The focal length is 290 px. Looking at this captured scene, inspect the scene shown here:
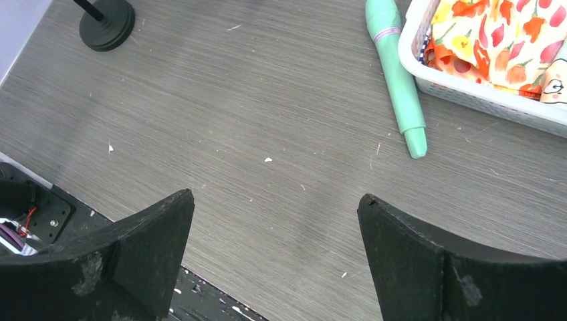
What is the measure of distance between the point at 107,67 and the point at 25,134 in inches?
7.97

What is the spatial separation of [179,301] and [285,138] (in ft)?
0.90

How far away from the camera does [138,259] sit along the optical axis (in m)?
0.09

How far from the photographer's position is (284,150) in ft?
1.37

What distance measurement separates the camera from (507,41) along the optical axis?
0.34 meters

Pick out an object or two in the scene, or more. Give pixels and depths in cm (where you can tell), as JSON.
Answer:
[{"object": "white basket", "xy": [481, 106]}, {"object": "mint-green microphone", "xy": [398, 80], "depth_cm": 36.9}]

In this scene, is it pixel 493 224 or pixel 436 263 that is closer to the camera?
pixel 436 263

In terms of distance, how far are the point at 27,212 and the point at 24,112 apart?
0.687 ft

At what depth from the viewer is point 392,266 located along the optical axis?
10.5 cm

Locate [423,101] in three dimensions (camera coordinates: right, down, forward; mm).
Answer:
(194, -84, 388)

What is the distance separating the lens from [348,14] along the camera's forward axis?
44.0cm

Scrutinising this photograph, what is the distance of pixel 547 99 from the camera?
0.982 ft

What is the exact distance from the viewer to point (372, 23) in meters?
0.39

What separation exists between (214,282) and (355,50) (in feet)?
1.28

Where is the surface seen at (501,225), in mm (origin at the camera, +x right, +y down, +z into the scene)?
(261, 73, 337)

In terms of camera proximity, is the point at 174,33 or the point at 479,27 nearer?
the point at 479,27

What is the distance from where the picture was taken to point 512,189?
1.122 feet

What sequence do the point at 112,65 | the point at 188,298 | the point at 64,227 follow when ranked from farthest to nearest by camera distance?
1. the point at 112,65
2. the point at 64,227
3. the point at 188,298
